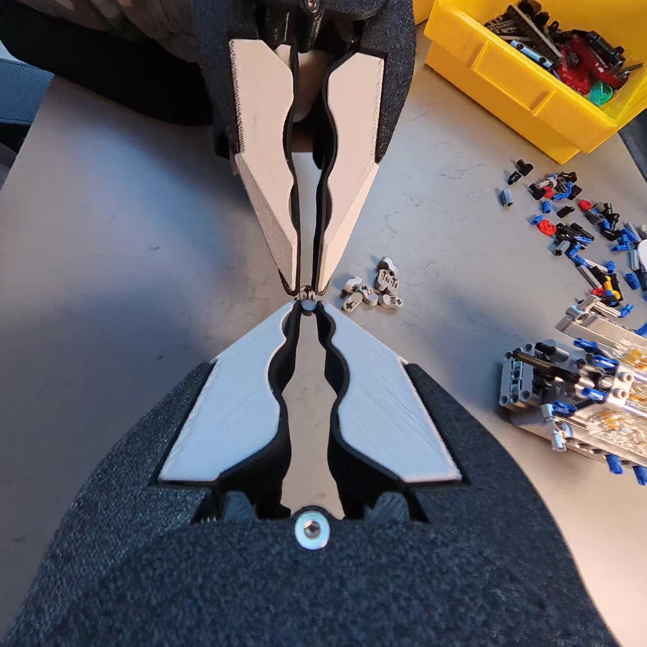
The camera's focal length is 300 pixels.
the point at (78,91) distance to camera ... 223 millimeters
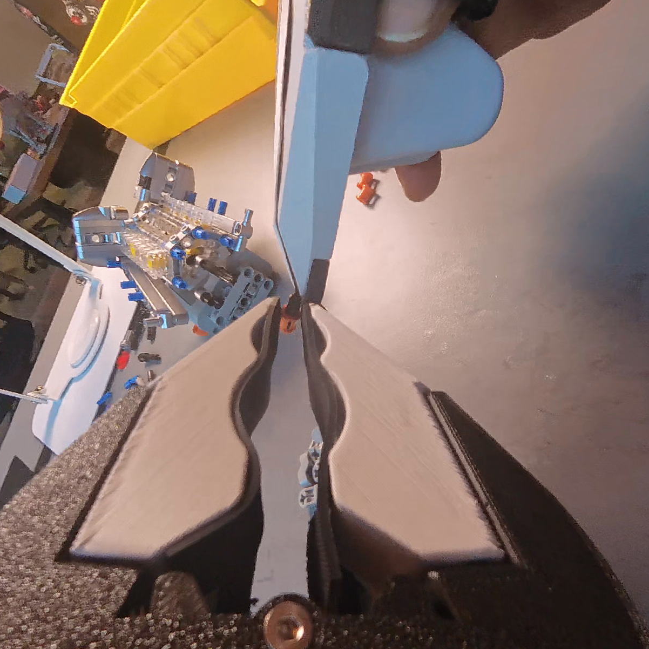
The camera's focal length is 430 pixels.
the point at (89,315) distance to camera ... 438 millimeters
